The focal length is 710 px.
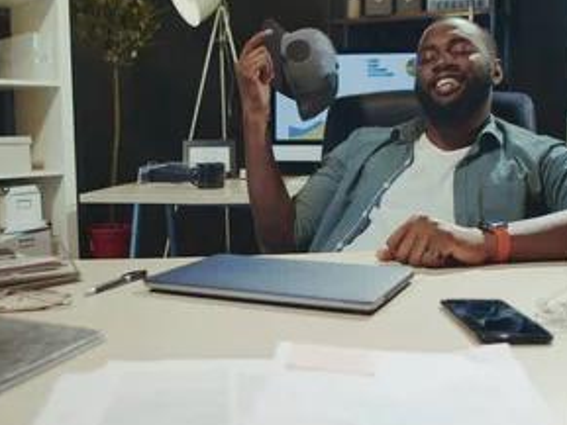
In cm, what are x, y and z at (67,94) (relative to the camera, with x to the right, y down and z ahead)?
(-96, -52, 314)

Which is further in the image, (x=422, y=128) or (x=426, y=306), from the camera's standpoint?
(x=422, y=128)

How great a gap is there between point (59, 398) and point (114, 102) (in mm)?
3476

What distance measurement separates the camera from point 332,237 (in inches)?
68.6

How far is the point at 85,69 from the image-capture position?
381 cm

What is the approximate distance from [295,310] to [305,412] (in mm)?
338

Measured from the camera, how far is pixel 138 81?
4.06 meters

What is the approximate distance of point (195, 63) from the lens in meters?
4.31

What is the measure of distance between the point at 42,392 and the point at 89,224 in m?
3.38

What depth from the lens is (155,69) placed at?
4153 mm

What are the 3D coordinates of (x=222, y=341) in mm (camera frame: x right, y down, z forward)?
(-65, 139, 761)

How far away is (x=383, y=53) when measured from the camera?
3496mm

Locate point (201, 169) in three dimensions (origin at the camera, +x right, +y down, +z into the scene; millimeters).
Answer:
(-337, -176, 2906)

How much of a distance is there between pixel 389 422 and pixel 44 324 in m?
0.44

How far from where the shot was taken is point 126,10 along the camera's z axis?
11.6ft

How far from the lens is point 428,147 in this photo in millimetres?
1789

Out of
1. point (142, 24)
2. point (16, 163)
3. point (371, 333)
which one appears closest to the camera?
point (371, 333)

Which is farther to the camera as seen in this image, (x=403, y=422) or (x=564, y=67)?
(x=564, y=67)

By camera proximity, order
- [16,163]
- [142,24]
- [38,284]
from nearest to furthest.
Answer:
[38,284]
[16,163]
[142,24]

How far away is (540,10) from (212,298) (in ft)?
12.5

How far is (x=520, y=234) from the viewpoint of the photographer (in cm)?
121

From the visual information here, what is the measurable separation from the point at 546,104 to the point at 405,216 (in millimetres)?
2906
